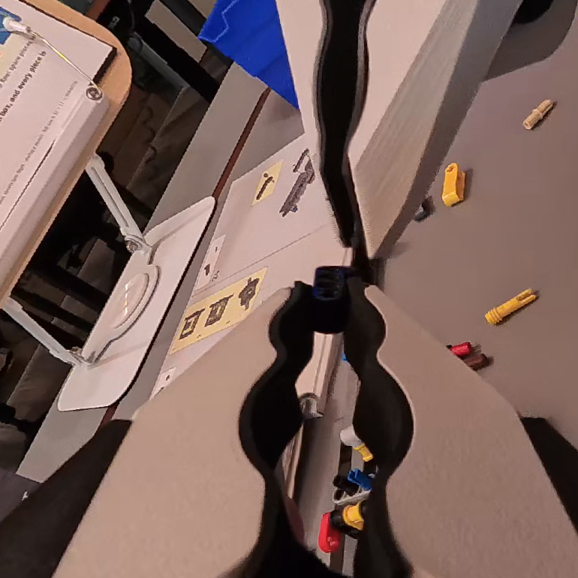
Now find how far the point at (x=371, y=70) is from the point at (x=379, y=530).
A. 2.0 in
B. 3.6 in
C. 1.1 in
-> B. 3.6 in
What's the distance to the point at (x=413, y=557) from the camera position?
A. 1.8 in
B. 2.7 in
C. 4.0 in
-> B. 2.7 in
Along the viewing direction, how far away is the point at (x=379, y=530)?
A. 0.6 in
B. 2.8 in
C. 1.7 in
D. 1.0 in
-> B. 2.8 in
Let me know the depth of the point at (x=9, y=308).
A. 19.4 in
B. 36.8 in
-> A. 19.4 in
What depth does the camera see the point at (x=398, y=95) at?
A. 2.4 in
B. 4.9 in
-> B. 4.9 in
